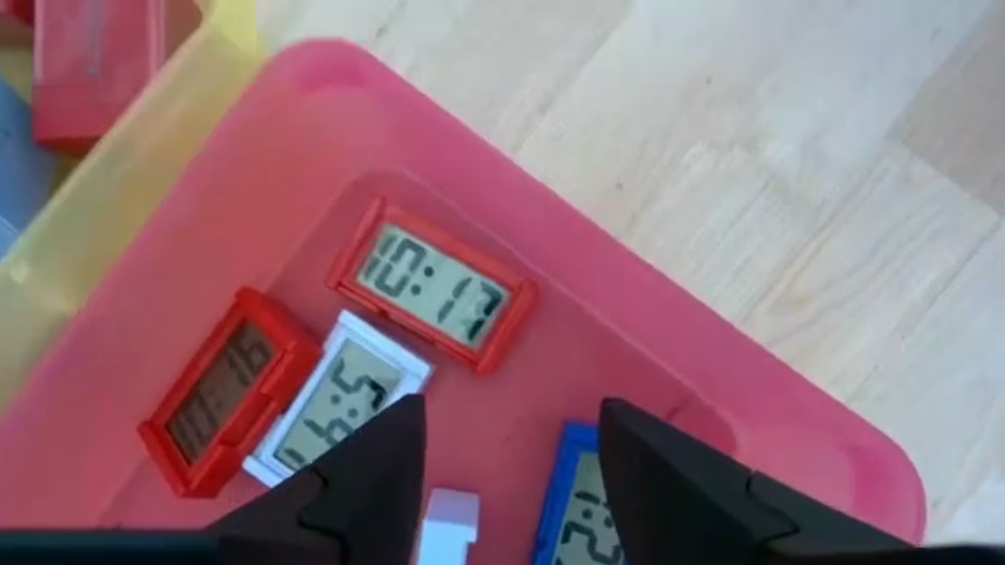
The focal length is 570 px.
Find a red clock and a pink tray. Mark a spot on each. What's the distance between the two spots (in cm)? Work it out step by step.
Red clock: at (235, 386), depth ≈ 18.5 cm
Pink tray: at (330, 123), depth ≈ 16.9 cm
Offset across the image ≈ 8.8 cm
Depth offset = 18.5 - 16.9 = 1.6 cm
Straight-line distance = sqrt(offset across the image^2 + depth offset^2) = sqrt(8.8^2 + 1.6^2) = 8.9 cm
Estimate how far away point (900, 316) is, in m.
0.19
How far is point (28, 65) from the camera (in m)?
0.20
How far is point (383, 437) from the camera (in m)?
0.09
